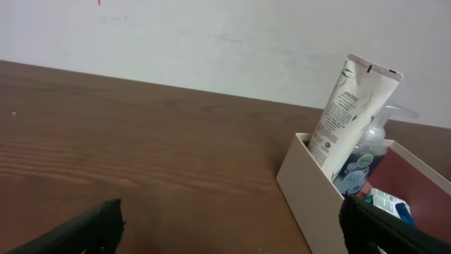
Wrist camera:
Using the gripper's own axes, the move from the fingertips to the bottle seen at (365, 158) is 7.5 inches to the right, 4.1 inches down and 7.6 inches forward.
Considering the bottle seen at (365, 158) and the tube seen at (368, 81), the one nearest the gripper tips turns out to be the tube.
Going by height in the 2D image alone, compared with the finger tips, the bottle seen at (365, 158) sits higher.
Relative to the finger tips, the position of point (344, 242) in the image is lower.
